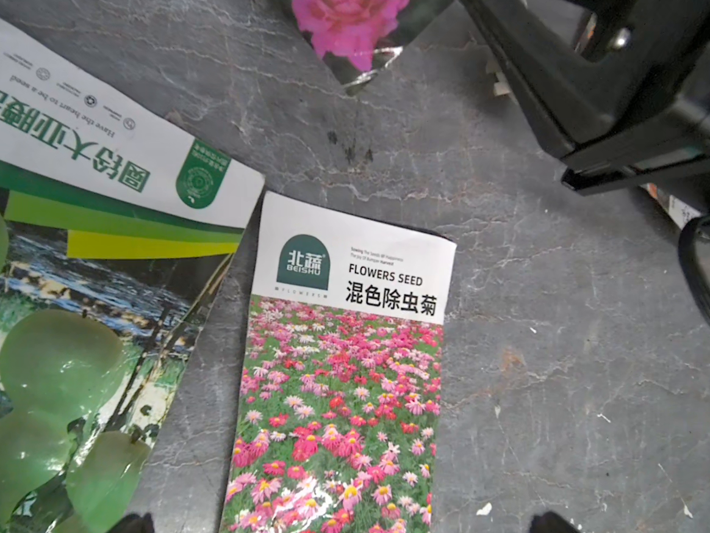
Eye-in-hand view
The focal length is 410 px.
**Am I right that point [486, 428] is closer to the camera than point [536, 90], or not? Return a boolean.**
false

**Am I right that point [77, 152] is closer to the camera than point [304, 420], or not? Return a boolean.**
true

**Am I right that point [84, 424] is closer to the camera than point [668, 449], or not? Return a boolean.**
true

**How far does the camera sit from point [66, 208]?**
Approximately 14 cm.

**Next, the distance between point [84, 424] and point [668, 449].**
Approximately 40 cm.

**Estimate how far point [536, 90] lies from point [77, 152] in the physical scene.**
Roughly 17 cm.

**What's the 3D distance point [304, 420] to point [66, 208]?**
About 12 cm, straight-line.

